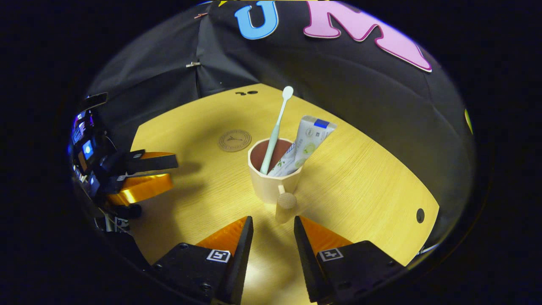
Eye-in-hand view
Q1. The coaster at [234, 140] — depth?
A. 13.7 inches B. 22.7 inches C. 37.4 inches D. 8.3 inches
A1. A

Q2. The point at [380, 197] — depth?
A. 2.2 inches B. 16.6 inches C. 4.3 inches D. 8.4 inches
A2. D

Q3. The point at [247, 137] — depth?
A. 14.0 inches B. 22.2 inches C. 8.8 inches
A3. A

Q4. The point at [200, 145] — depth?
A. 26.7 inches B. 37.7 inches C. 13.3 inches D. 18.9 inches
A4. C

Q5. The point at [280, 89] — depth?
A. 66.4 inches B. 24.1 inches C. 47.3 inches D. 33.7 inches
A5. B

